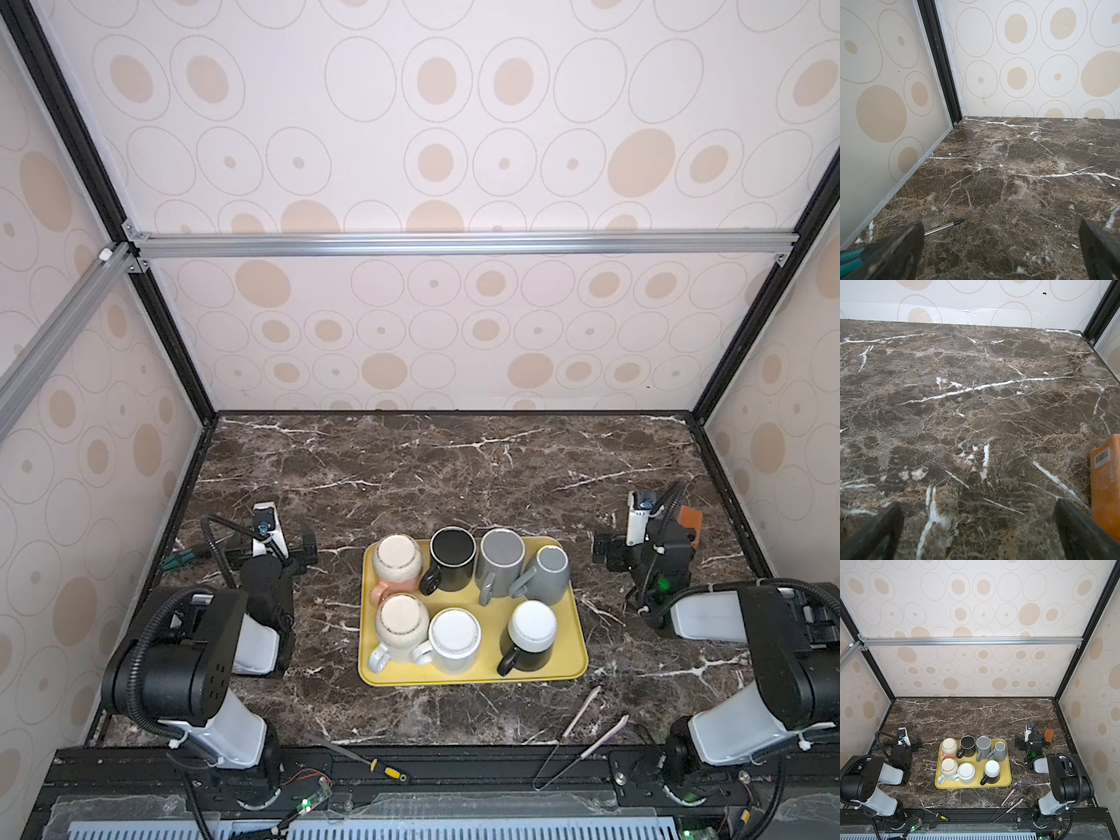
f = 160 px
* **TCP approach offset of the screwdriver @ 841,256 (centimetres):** 4.2
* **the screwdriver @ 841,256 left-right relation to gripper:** left
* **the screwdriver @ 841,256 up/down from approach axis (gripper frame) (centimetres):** 9.8 down
